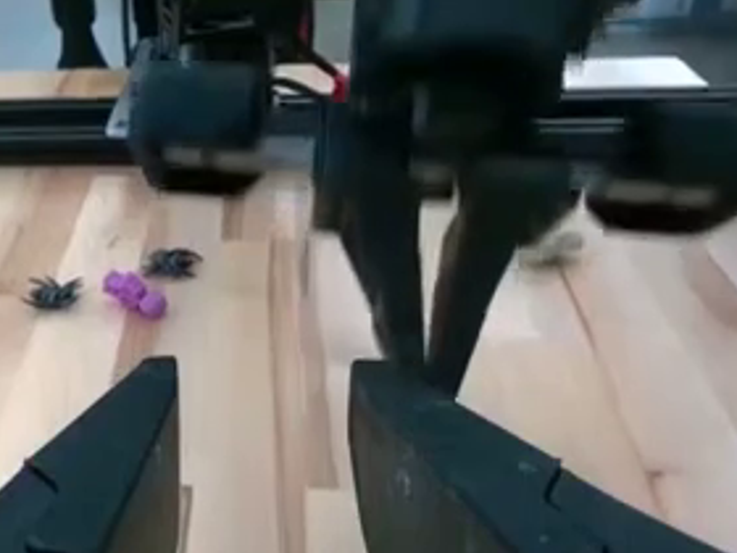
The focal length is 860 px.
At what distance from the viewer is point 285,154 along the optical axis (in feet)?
0.883

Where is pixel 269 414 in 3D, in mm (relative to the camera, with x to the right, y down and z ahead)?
(-44, 60, 370)

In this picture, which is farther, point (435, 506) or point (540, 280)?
point (540, 280)

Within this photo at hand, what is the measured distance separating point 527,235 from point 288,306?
0.201m

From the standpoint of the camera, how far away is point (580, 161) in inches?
10.72

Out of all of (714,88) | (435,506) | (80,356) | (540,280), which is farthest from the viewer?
(714,88)

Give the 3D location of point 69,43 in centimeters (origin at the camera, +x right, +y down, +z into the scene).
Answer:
(-95.3, -74.9, 258.8)

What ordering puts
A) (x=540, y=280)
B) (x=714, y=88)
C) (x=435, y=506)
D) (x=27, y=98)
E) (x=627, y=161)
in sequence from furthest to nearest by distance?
(x=714, y=88)
(x=27, y=98)
(x=540, y=280)
(x=627, y=161)
(x=435, y=506)

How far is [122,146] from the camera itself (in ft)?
1.788

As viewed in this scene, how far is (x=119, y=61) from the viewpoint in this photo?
2843 millimetres

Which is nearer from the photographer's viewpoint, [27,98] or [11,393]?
[11,393]

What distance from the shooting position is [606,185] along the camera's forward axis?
27.4 cm

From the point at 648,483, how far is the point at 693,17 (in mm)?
3202

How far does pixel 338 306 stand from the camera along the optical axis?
1.436 feet

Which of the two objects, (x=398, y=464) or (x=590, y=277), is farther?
(x=590, y=277)

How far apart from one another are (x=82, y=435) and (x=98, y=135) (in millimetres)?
504

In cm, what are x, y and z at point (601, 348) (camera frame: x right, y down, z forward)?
(10.4, 3.3, 42.5)

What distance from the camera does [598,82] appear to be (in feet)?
2.180

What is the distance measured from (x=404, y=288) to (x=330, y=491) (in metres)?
0.118

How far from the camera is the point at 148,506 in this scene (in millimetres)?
72

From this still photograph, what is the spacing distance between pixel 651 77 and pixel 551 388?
1.195 feet

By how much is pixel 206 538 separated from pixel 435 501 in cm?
25.3

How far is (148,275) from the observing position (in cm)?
44.9
